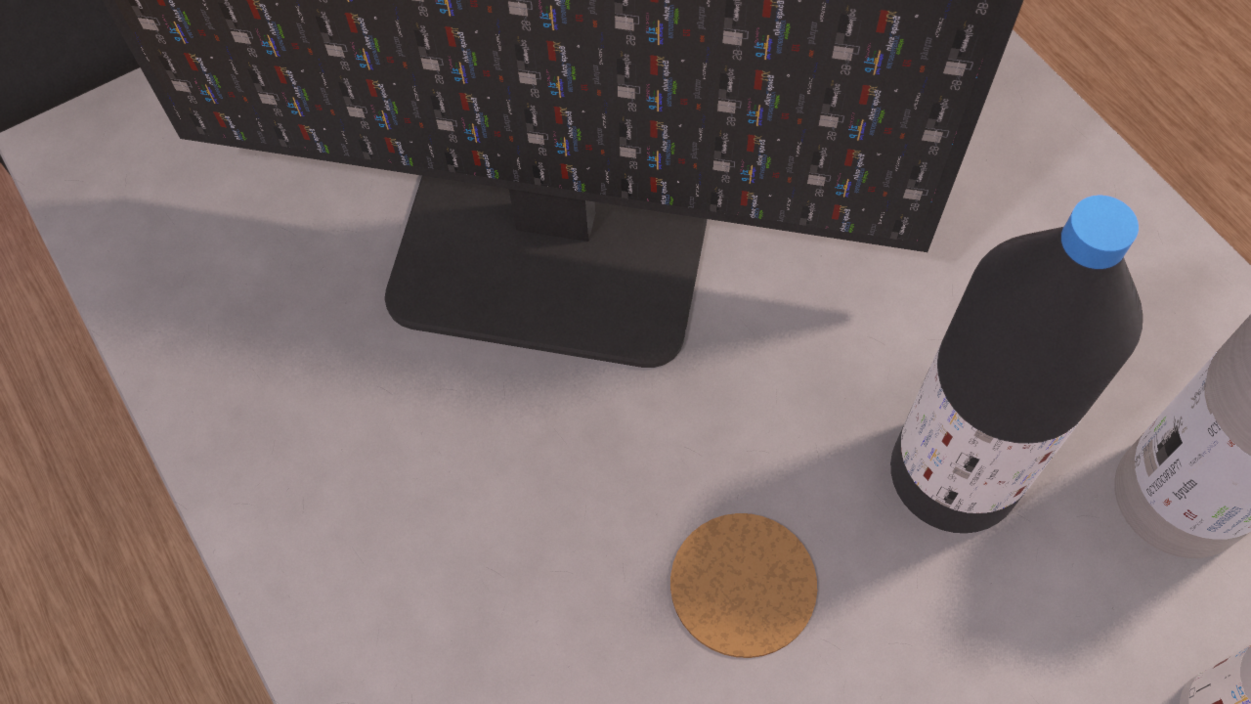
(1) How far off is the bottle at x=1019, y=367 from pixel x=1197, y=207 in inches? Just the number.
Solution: 63.5
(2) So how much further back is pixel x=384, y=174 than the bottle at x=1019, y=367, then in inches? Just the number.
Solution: 13.5
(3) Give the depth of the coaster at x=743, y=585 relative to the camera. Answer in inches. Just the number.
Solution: 31.9
